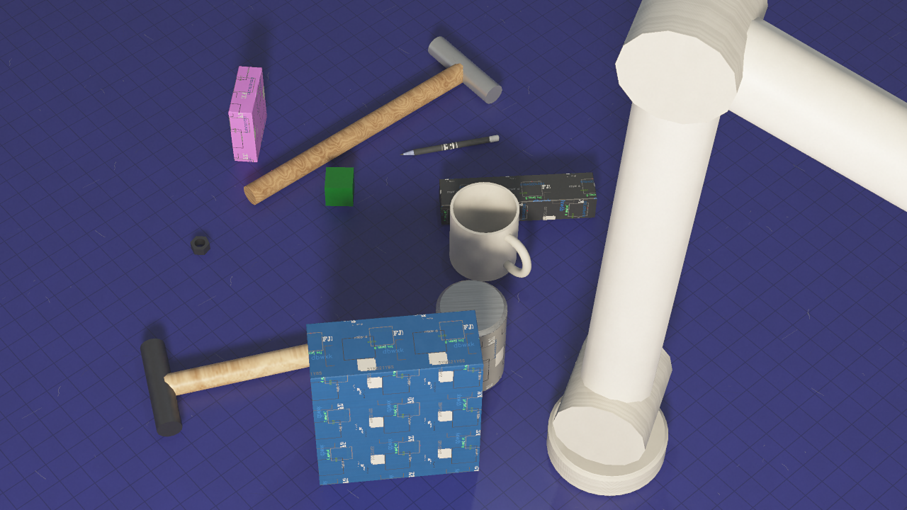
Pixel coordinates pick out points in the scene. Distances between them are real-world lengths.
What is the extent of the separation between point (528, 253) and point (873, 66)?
57.3 centimetres

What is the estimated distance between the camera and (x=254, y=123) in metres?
2.021

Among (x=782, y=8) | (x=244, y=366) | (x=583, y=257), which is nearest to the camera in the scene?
(x=244, y=366)

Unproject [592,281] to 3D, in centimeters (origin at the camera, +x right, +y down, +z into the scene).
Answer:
(15.6, 3.0, 195.5)

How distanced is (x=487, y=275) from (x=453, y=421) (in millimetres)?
270

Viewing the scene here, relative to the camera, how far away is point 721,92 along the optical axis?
1.311 m

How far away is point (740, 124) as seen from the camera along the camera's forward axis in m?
2.110

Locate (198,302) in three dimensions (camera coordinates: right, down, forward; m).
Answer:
(-0.284, 0.052, 1.930)

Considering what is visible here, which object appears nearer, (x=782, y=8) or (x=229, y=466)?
(x=229, y=466)

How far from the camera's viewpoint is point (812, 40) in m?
2.203

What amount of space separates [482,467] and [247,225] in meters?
0.420

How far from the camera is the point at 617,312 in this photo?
5.196ft

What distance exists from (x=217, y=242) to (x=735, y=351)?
59.6cm

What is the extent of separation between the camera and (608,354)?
1636 mm

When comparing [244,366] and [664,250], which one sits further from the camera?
[244,366]

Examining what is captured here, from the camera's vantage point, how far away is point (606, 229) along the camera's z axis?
2003 millimetres

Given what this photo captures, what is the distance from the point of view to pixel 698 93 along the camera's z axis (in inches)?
51.96
